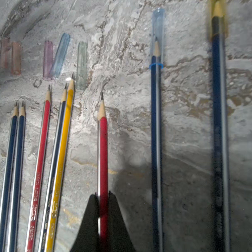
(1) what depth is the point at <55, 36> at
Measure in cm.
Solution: Around 16.5 centimeters.
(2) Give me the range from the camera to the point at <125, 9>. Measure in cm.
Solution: Roughly 13.8 centimeters from the viewpoint.
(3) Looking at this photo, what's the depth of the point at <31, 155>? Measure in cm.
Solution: The point at <31, 155> sits about 14.6 centimeters away.
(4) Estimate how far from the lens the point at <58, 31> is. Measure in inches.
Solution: It's 6.5 inches away.
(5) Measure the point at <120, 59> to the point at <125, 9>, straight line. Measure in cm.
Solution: My estimate is 5.0 centimeters.
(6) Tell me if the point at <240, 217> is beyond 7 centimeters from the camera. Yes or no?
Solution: yes
